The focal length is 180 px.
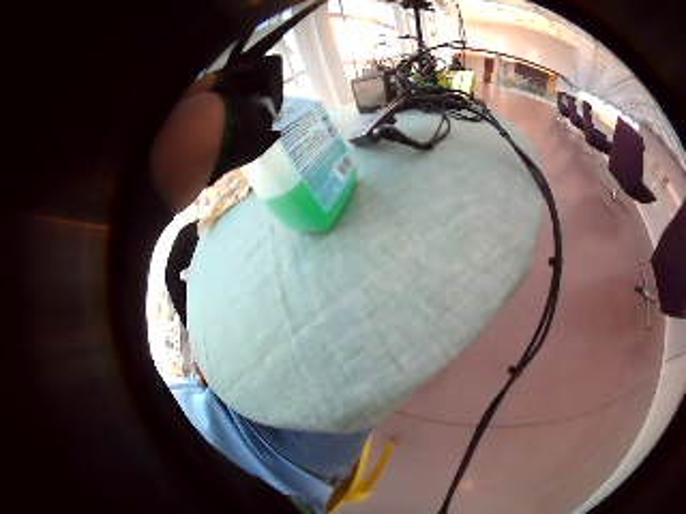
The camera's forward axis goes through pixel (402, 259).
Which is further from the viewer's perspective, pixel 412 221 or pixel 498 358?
pixel 412 221

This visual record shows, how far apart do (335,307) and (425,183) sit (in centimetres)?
13.1

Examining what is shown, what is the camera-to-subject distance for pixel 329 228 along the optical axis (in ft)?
0.462

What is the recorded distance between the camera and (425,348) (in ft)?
0.328

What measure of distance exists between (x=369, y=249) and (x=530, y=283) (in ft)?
0.414

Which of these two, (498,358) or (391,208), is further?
(391,208)

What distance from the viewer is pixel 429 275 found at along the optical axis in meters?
0.119

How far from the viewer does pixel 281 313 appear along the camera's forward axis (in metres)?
0.118

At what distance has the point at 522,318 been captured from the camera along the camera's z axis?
101 mm

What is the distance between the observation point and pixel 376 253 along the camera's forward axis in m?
0.129

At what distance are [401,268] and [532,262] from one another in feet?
0.342

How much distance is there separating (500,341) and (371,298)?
93mm

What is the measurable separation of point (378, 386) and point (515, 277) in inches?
4.78

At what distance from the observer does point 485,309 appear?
0.344 feet

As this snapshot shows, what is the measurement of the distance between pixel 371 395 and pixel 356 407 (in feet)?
0.052

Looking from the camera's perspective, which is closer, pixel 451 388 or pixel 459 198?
pixel 451 388

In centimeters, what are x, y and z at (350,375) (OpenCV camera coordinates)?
(-3.4, 7.7, 9.6)

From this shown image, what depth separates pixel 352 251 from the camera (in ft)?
0.433

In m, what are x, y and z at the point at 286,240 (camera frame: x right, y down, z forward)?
(-0.111, -0.018, 0.144)

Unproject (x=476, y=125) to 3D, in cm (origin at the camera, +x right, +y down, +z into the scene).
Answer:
(11.6, -20.8, 20.4)

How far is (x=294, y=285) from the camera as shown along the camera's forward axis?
0.126 m
